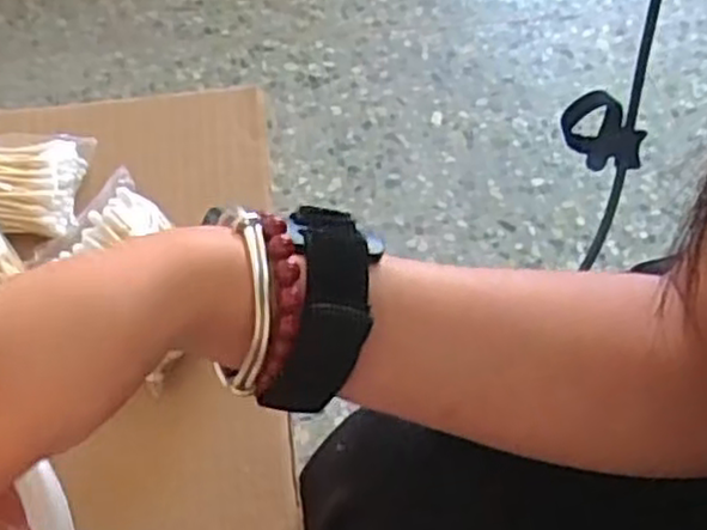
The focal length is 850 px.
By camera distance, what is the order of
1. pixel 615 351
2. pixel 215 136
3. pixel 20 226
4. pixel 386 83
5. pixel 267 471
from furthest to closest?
pixel 386 83 > pixel 215 136 > pixel 20 226 > pixel 267 471 > pixel 615 351

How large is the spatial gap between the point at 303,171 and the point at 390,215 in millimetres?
120

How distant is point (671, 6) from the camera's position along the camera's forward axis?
1276mm

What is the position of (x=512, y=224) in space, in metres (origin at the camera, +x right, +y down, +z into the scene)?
(0.187, -0.048, 1.017)

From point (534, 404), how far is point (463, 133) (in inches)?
33.15

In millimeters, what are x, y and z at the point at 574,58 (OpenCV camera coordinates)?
(296, -278, 1169)

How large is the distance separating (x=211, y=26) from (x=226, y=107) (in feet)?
2.465

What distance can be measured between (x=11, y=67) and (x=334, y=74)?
426 millimetres

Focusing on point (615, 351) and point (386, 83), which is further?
point (386, 83)

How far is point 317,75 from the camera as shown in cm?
112.3

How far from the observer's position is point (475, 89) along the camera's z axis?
1.138 meters

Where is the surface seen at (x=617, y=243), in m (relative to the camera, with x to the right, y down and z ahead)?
(0.311, -0.025, 1.025)

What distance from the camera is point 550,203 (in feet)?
3.418

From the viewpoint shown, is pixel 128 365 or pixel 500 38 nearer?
pixel 128 365

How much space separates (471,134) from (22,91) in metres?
0.584

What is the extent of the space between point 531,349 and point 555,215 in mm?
775

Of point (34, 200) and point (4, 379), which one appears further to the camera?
point (34, 200)

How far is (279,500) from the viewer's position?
0.361 meters

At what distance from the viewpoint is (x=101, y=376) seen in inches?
8.94

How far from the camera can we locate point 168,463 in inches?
14.91

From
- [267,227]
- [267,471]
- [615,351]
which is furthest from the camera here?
[267,471]

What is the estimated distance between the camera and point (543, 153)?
1.084 meters

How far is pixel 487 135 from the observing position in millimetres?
1098
